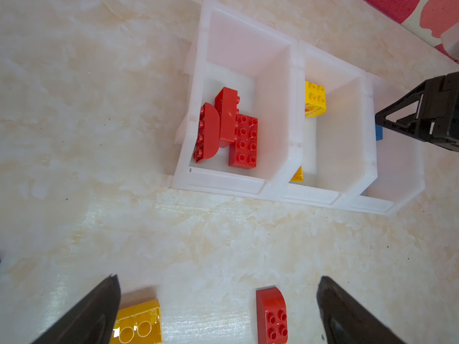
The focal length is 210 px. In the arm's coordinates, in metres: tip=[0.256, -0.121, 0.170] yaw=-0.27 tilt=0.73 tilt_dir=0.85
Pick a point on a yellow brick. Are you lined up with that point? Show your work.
Yellow brick: pixel (136, 328)
Going straight down, the gripper lands at: (165, 238)
Error right in the image ≈ -0.028 m
Error up in the image ≈ -0.073 m
Image right, in the arm's axes = (cos(yaw), sin(yaw)) = (cos(-0.27), sin(-0.27)) = (0.964, -0.267)
Image up, in the arm's axes = (-sin(yaw), cos(yaw)) = (0.267, 0.964)
Move = error right * image right + error up * image up = -0.028 * (0.964, -0.267) + (-0.073) * (0.267, 0.964) = (-0.046, -0.063) m
New position = tip + move = (0.256, -0.121) + (-0.046, -0.063) = (0.210, -0.184) m
Length of the move = sqrt((-0.046)^2 + (-0.063)^2) = 0.078 m
Lined up (within 0.02 m)? 0.078 >= 0.02, so no
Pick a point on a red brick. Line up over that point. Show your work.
Red brick: pixel (271, 317)
Going straight down, the gripper lands at: (165, 238)
Error right in the image ≈ 0.127 m
Error up in the image ≈ -0.092 m
Image right, in the arm's axes = (cos(yaw), sin(yaw)) = (cos(-0.27), sin(-0.27)) = (0.964, -0.267)
Image up, in the arm's axes = (-sin(yaw), cos(yaw)) = (0.267, 0.964)
Move = error right * image right + error up * image up = 0.127 * (0.964, -0.267) + (-0.092) * (0.267, 0.964) = (0.098, -0.123) m
New position = tip + move = (0.256, -0.121) + (0.098, -0.123) = (0.354, -0.244) m
Length of the move = sqrt(0.098^2 + (-0.123)^2) = 0.157 m
Lined up before moving (within 0.02 m)? 0.157 >= 0.02, so no
